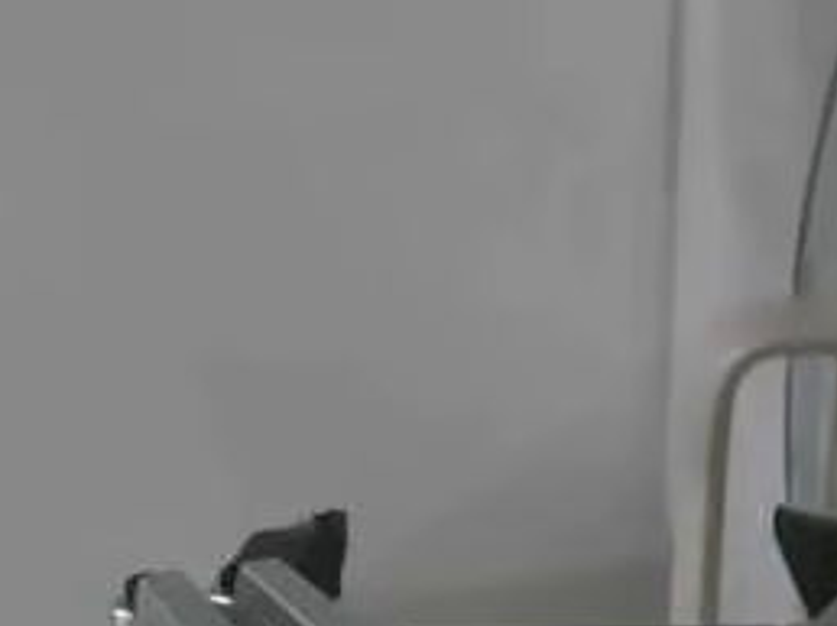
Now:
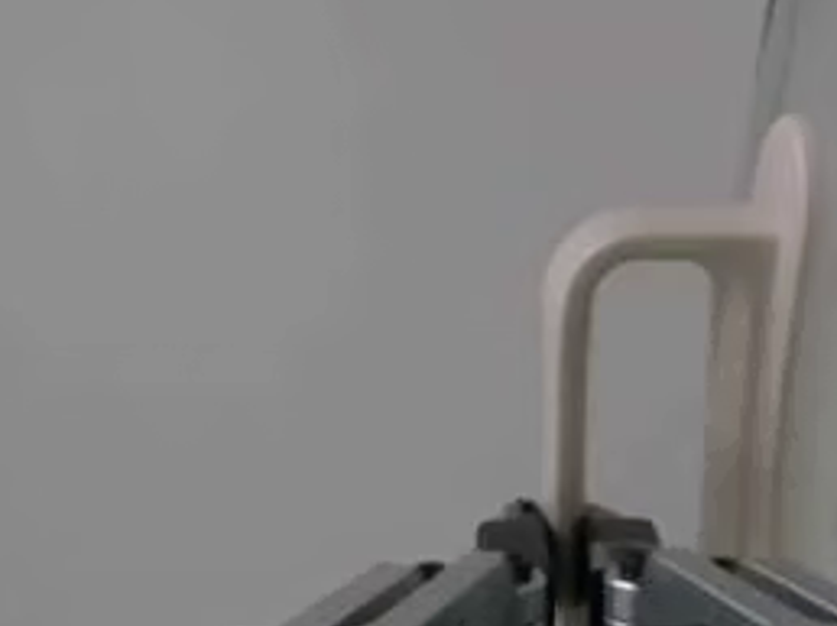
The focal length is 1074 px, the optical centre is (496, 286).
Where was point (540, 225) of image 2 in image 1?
[96, 111]
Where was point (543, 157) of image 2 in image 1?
[87, 42]
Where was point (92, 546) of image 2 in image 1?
out of view
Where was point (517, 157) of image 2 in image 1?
[62, 44]
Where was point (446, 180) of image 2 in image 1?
out of view
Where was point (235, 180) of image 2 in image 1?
out of view
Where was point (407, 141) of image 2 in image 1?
out of view
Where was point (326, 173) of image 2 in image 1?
out of view
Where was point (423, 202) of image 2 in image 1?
out of view
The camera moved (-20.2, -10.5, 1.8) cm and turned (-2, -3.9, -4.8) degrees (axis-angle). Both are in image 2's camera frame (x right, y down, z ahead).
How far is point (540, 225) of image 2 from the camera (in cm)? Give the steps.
Same point in image 1: (96, 111)
Lens distortion: small
Without the rotation = (96, 111) rotated by (2, 3.9, 4.8) degrees = (192, 47)
Shift in x = 192 - 540 = -348 px
Pixels from centre = 192 - 496 = -304 px
Depth = (focal length * move right - pixels from centre * move ahead) / shift = (1074 * (-20.2) - (-304) * 1.8) / (-348) = (-21694.8 - (-547.2)) / (-348) = -21147.6 / (-348) = 60.8 cm
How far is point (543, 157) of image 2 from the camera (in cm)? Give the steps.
Same point in image 1: (87, 42)
Lens distortion: small
Without the rotation = (87, 42) rotated by (2, 3.9, 4.8) degrees = (188, -22)
Shift in x = 188 - 543 = -355 px
Pixels from centre = 188 - 496 = -308 px
Depth = (focal length * move right - pixels from centre * move ahead) / shift = (1074 * (-20.2) - (-308) * 1.8) / (-355) = (-21694.8 - (-554.4)) / (-355) = -21140.4 / (-355) = 59.6 cm
